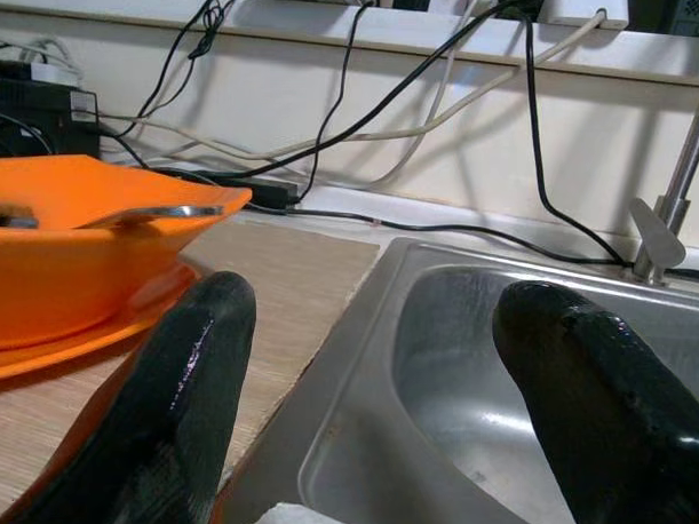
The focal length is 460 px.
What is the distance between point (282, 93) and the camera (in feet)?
1.848

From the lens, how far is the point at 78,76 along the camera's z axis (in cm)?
56.9

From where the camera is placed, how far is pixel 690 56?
0.449 metres

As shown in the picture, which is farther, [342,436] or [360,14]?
[360,14]

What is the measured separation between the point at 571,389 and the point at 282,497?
8.9 cm

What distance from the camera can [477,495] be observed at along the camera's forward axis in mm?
146

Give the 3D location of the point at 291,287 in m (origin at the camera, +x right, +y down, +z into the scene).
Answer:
(-0.039, 0.017, 0.307)

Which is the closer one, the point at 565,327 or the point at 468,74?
the point at 565,327

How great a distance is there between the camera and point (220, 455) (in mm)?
81

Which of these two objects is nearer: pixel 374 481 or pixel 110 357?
pixel 374 481

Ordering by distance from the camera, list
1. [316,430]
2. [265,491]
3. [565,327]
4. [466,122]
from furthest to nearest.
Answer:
1. [466,122]
2. [316,430]
3. [265,491]
4. [565,327]

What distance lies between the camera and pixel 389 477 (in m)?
0.147

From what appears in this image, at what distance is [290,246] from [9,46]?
508 mm

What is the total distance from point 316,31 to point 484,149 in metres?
0.234

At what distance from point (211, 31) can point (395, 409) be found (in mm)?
476

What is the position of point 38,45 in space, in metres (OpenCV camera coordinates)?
(-0.433, -0.301, 0.633)

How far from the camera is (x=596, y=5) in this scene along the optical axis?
1.426 ft

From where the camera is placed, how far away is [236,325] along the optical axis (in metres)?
0.085

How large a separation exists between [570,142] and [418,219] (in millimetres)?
188

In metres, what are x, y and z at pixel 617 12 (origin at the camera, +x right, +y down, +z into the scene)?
(0.250, -0.234, 0.432)

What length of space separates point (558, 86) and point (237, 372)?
1.722 feet

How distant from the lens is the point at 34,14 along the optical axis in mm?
618

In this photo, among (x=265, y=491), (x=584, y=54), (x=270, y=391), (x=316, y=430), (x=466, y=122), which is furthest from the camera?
(x=466, y=122)
